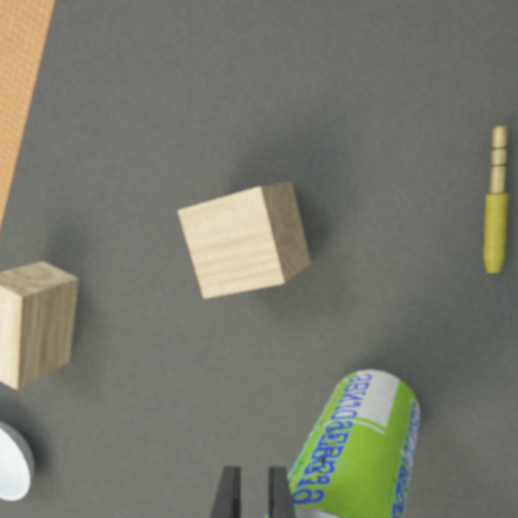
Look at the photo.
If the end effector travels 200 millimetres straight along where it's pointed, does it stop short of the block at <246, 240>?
no

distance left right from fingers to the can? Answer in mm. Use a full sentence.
The sideways correction needed to align the end effector with the can is 39 millimetres to the right.

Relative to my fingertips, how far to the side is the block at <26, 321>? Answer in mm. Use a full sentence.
The TCP must translate sideways to align with the block at <26, 321>, by 155 millimetres to the left.

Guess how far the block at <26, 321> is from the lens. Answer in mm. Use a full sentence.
From the lens, the block at <26, 321> is about 313 millimetres away.

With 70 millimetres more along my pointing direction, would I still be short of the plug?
yes

